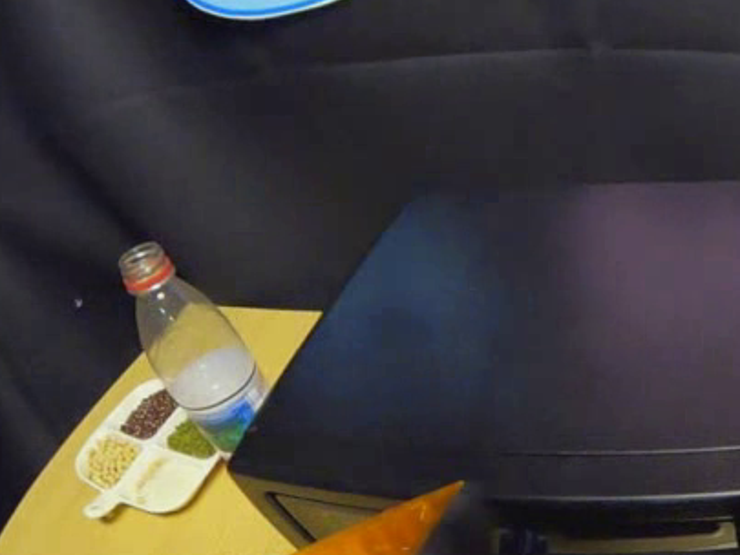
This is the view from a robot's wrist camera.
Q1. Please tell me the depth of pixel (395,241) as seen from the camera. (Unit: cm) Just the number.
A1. 30.9

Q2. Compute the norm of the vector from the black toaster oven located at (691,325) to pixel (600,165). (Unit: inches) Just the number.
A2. 14.8

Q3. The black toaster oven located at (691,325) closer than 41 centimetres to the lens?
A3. Yes.

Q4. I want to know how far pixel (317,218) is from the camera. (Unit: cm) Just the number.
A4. 65.3

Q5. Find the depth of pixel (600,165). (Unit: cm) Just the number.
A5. 52.1

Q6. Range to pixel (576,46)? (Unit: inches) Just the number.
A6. 18.3

